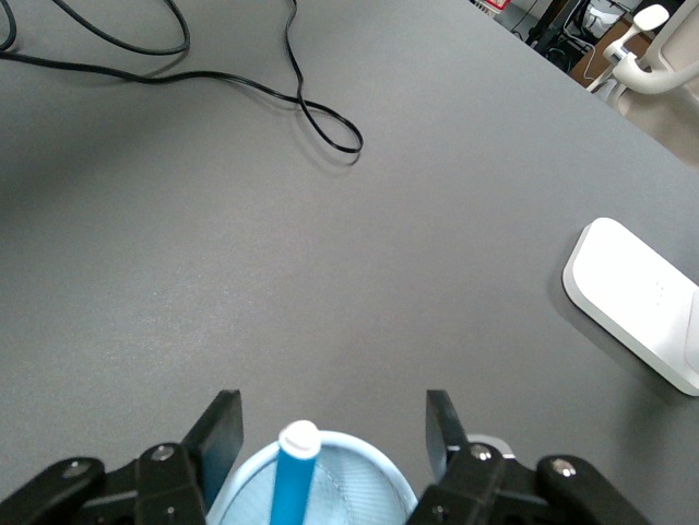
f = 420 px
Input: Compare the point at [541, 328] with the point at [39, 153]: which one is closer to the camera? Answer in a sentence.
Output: Of the point at [541, 328] and the point at [39, 153], nearest the camera position is the point at [39, 153].
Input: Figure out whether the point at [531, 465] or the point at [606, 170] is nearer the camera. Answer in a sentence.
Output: In this photo, of the point at [606, 170] and the point at [531, 465], the one closer to the camera is the point at [531, 465].
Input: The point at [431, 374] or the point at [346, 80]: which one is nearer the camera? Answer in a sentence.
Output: When the point at [431, 374] and the point at [346, 80] are compared by distance to the camera, the closer is the point at [431, 374].
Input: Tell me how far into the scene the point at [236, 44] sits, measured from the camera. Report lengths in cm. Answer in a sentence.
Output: From the viewpoint of this photo, the point at [236, 44] is 40.5 cm away.
